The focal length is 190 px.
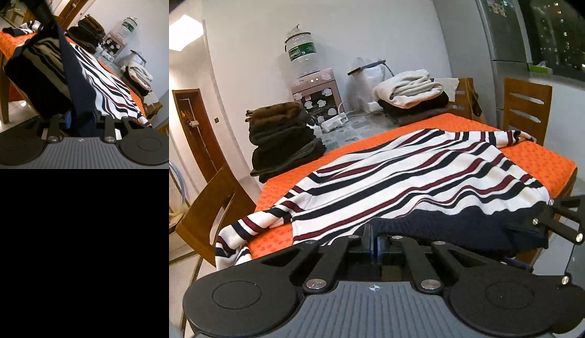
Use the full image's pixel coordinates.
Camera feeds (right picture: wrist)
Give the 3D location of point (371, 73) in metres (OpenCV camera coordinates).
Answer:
(-0.020, -0.586, 0.946)

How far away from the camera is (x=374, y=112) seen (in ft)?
3.491

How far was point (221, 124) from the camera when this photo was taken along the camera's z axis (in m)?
2.654

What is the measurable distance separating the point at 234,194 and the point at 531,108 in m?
1.572

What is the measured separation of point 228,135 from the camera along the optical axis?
2.789 meters

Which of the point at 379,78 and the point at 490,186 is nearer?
the point at 490,186

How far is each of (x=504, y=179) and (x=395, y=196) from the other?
8.51 inches

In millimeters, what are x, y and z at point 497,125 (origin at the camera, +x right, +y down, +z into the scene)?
(982, -442, 1288)

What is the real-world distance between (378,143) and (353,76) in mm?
639

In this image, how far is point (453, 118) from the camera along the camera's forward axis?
71.6 centimetres

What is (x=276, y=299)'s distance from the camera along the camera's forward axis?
47 millimetres

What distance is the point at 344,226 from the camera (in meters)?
0.330

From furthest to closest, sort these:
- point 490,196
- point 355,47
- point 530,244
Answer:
point 355,47
point 490,196
point 530,244

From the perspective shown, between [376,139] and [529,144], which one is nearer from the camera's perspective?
[529,144]

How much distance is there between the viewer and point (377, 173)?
456 mm

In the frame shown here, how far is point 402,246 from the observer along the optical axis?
9.5 centimetres

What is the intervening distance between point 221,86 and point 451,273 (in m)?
1.615

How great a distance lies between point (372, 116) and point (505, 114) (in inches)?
36.13

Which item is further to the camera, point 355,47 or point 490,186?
point 355,47

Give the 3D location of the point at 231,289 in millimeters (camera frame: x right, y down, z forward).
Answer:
(-50, 38, 46)

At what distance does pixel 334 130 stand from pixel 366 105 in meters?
0.265

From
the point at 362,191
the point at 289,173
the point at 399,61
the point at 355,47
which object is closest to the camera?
the point at 362,191

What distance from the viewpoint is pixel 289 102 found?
0.579 m
